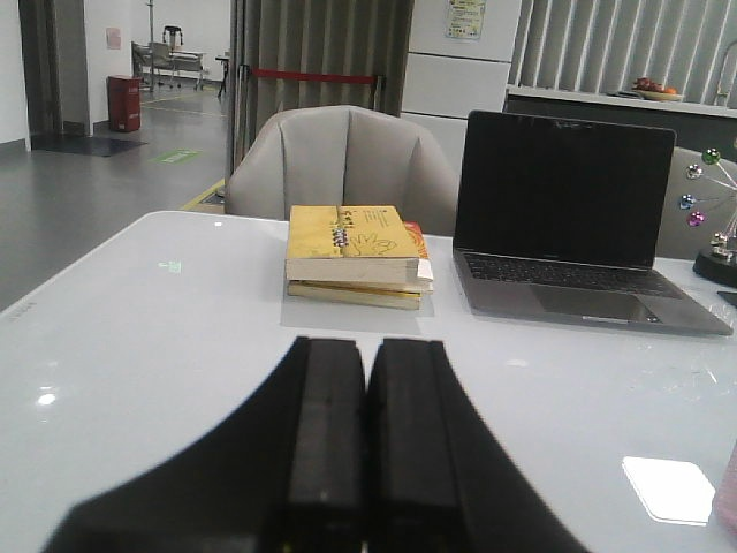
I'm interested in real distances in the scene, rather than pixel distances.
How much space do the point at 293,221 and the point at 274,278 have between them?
0.075m

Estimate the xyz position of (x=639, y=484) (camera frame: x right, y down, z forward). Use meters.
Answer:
(0.191, 0.165, 0.403)

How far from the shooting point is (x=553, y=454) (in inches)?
16.75

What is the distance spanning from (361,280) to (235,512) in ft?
1.768

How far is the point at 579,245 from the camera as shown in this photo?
828mm

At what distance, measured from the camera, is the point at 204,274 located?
2.227 ft

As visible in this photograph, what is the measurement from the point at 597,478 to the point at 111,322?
44.9cm

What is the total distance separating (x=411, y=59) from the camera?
3.015m

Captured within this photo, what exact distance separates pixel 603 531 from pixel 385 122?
968 mm

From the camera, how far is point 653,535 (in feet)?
1.180

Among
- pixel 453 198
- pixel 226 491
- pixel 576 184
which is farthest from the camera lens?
pixel 453 198

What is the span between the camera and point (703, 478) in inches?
16.38

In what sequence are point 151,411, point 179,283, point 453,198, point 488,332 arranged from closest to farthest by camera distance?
1. point 151,411
2. point 488,332
3. point 179,283
4. point 453,198

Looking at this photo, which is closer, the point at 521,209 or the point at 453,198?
the point at 521,209

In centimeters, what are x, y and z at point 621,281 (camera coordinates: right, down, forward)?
(33.9, 4.1, 76.5)

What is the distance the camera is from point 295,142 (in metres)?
1.138

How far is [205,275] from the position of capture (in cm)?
67.6

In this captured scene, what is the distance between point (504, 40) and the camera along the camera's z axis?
2941mm

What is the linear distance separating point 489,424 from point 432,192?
729 mm

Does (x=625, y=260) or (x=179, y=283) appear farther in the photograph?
(x=625, y=260)

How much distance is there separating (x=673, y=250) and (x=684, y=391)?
614 mm

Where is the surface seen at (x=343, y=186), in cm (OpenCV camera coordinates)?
(-5.5, -13.8, 119.6)

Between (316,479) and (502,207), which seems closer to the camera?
(316,479)
